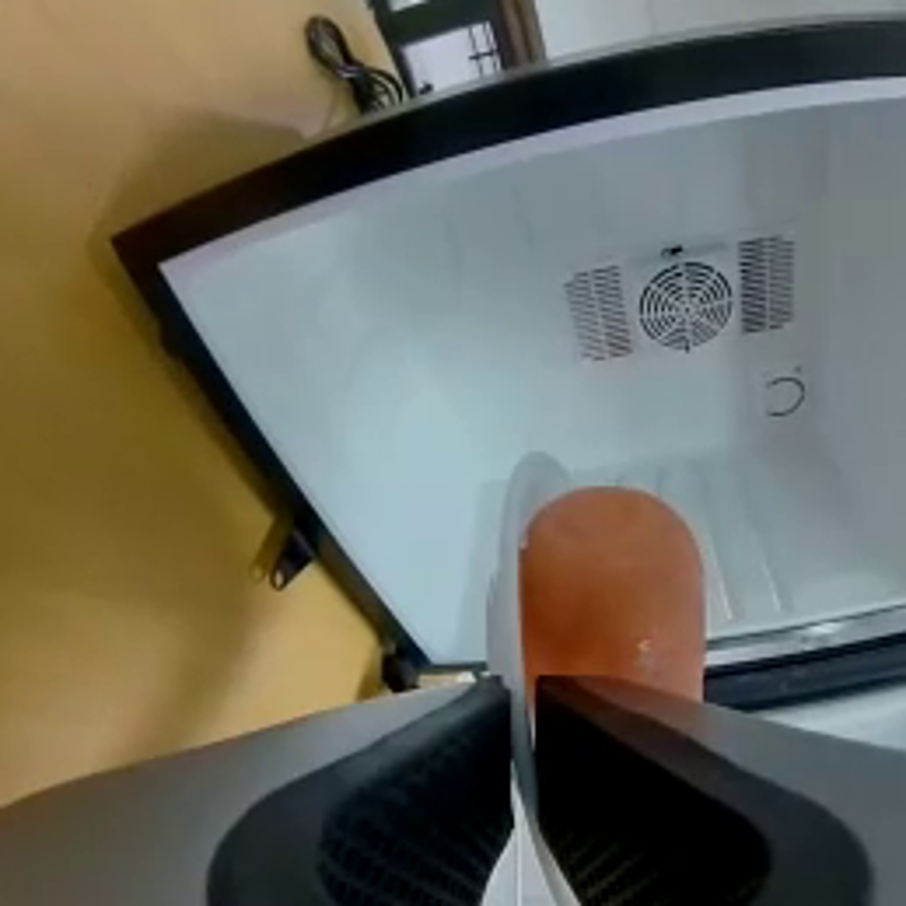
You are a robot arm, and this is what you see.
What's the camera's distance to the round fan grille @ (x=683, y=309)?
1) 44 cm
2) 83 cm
1
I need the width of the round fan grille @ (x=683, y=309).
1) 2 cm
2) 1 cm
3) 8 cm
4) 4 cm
3
